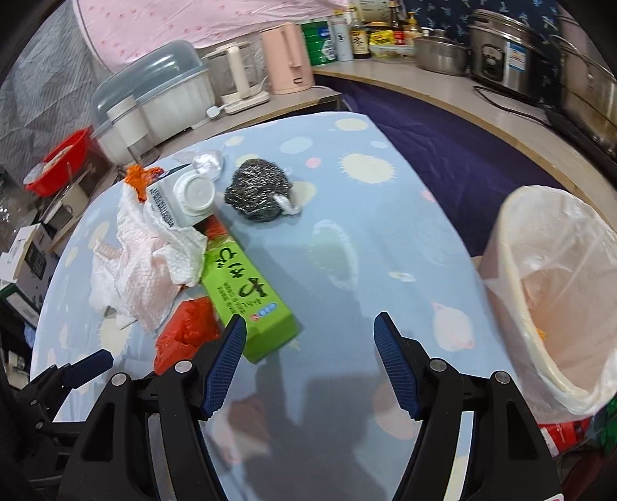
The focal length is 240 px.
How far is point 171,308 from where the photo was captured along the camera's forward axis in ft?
0.604

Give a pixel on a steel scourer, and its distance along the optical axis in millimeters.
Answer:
(260, 195), 197 millimeters

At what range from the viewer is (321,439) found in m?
0.115

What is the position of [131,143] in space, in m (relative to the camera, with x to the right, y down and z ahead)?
(-0.453, -0.293, 0.424)

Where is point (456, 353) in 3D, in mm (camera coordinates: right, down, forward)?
(102, 66, 134)

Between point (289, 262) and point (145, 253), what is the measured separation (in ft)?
0.397

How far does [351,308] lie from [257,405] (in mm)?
94

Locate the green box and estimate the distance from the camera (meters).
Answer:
[247, 297], 0.146 meters

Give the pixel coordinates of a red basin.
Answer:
[62, 162]

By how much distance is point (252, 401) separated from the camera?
13.4cm

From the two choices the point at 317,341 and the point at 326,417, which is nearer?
the point at 326,417

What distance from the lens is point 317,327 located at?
0.526ft

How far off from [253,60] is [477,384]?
0.836 metres

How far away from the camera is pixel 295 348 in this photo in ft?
0.501

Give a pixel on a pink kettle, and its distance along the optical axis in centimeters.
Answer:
(287, 58), 51.7 centimeters

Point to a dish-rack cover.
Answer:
(152,72)

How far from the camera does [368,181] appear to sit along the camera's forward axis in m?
0.243

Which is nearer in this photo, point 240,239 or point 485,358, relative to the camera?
point 485,358

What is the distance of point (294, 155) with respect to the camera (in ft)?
0.948

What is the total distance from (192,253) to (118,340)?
141 mm

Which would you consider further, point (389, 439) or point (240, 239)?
point (240, 239)

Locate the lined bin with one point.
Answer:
(555, 293)

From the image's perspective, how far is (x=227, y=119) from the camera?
556 millimetres
